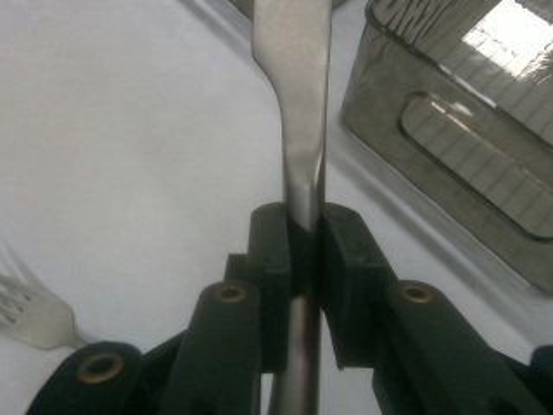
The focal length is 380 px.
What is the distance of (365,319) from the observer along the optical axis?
0.070 m

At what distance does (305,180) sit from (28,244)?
0.176m

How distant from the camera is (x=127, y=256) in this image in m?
0.192

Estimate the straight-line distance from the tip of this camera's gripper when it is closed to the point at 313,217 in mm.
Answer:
29

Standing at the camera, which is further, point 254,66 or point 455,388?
point 254,66

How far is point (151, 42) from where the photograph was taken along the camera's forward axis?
0.236 m

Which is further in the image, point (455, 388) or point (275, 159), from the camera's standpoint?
point (275, 159)

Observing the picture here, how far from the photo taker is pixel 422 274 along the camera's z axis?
0.194m

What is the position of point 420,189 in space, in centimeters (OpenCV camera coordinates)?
(7.8, -1.0, 20.4)

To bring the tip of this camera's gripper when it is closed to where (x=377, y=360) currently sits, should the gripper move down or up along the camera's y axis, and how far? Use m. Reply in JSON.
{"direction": "down", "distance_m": 0.022}

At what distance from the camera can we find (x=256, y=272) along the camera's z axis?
6.6 cm

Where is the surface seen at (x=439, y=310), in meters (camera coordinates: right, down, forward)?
(0.027, 0.017, 0.062)

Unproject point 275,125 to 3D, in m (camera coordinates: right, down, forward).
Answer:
(-0.001, -0.048, 0.219)

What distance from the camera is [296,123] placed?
8.3 cm

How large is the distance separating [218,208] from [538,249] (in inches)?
6.00

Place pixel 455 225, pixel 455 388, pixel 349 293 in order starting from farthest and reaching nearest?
pixel 455 225 → pixel 349 293 → pixel 455 388

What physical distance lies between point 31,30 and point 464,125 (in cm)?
26.1

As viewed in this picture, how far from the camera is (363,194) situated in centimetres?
20.7

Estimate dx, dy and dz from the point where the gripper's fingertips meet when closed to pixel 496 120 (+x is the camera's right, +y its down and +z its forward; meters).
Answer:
(0.074, -0.039, 0.026)

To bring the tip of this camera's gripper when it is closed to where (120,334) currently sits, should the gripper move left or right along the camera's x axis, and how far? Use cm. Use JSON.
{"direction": "left", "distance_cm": 8.3}

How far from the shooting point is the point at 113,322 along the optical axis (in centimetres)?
18.2

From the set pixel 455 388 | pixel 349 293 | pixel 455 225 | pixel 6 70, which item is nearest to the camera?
pixel 455 388

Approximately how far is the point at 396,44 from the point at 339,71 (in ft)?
0.292

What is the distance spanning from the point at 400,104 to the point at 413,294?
12.3cm

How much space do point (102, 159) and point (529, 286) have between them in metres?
0.236

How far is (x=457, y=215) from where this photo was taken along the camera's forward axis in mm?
195
